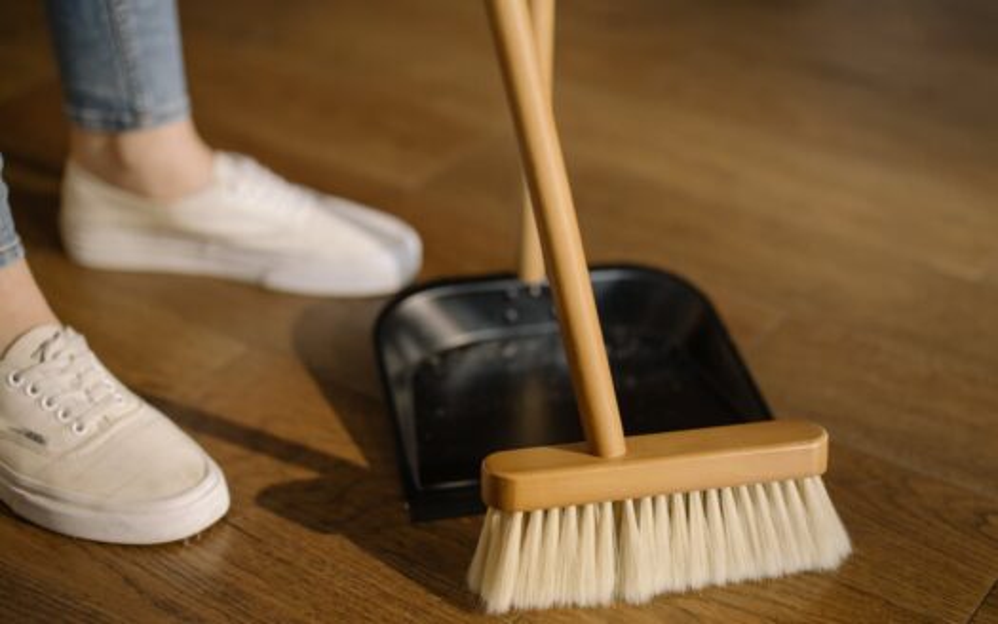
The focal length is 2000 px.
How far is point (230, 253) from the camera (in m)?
1.474
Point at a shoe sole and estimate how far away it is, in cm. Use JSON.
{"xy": [223, 261], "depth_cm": 147.7}
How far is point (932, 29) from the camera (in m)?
1.914
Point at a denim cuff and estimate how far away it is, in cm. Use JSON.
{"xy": [128, 117], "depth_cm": 141.8}
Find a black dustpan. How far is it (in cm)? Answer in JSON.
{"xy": [523, 373], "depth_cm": 138.1}
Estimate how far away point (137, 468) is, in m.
1.231
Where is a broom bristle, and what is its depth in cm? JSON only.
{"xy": [654, 545], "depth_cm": 117.4}
